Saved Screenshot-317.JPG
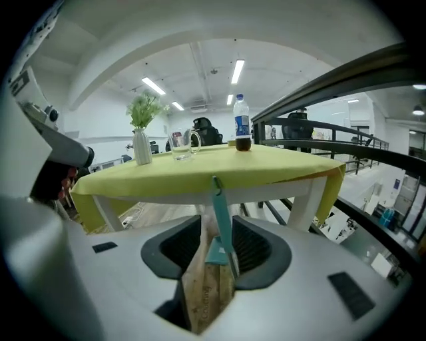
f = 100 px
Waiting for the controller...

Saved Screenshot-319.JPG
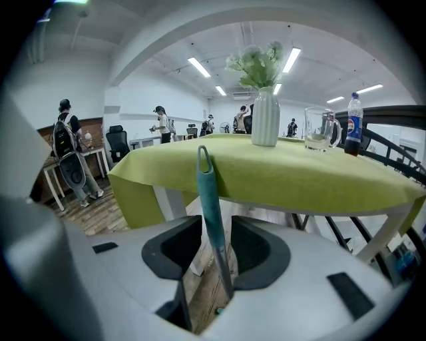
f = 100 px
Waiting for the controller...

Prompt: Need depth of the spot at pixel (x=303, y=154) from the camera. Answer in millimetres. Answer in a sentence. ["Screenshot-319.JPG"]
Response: The photo places the spot at pixel (x=303, y=154) at a depth of 128 millimetres.

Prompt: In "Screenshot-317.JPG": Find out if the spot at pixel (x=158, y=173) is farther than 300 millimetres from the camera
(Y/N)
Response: N.

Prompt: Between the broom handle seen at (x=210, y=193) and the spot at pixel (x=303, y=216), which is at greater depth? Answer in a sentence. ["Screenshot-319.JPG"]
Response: In terms of distance to the camera, between the broom handle seen at (x=210, y=193) and the spot at pixel (x=303, y=216) the larger belongs to the spot at pixel (x=303, y=216).

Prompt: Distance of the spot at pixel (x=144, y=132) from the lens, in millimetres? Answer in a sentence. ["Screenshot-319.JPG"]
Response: The camera sees the spot at pixel (x=144, y=132) at a depth of 2618 millimetres.

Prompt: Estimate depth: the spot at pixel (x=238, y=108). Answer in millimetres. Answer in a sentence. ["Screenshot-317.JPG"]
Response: The spot at pixel (x=238, y=108) has a depth from the camera of 360 millimetres.

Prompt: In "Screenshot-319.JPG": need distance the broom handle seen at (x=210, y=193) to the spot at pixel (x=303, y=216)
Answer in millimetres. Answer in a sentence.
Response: Measured in 3D, the distance from the broom handle seen at (x=210, y=193) to the spot at pixel (x=303, y=216) is 1119 millimetres.

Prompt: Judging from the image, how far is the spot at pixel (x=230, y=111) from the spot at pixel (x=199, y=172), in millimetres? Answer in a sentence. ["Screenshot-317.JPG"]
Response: distance from the spot at pixel (x=230, y=111) to the spot at pixel (x=199, y=172) is roughly 6177 millimetres

